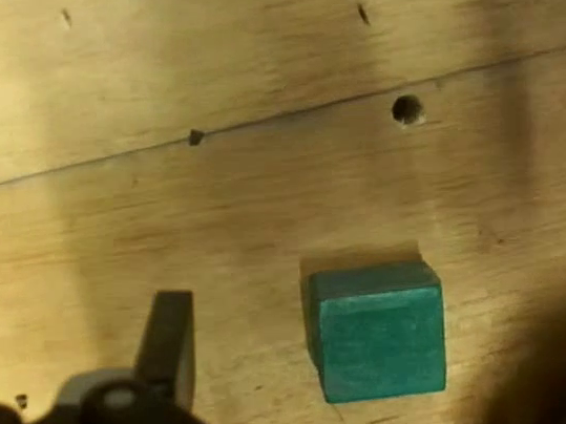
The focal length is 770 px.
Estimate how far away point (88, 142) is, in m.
0.248
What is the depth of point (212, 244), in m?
0.257
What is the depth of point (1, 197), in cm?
25.2
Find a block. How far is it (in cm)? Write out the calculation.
Pixel: (374, 305)
Opposite edges: (369, 267), (384, 397)
Apparent span = √((384 − 369)² + (397 − 267)²) = 131 px
True span ≈ 4.2 cm
Distance from the camera = focal length × true span ÷ apparent span = 770 × 4.2 ÷ 131 = 24.7 cm
